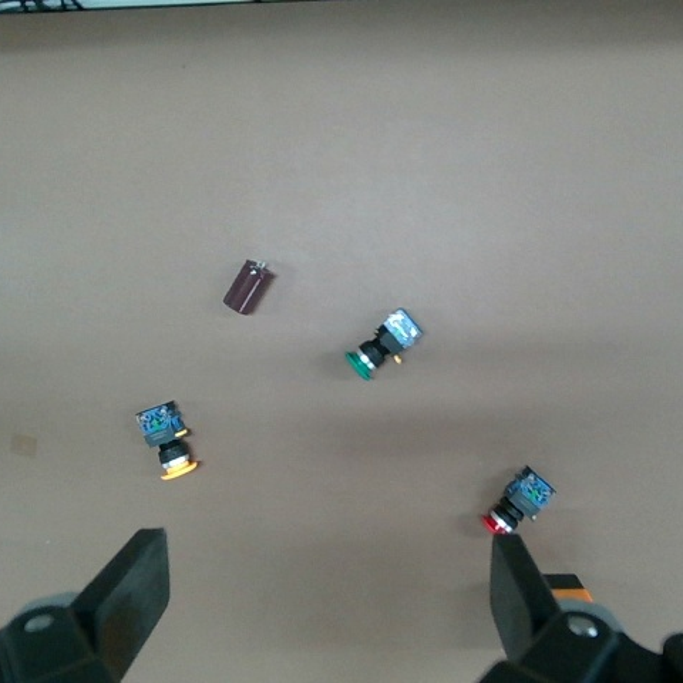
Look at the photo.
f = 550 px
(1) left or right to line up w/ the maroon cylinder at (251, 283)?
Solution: left
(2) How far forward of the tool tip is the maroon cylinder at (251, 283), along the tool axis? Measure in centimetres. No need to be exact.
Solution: 41
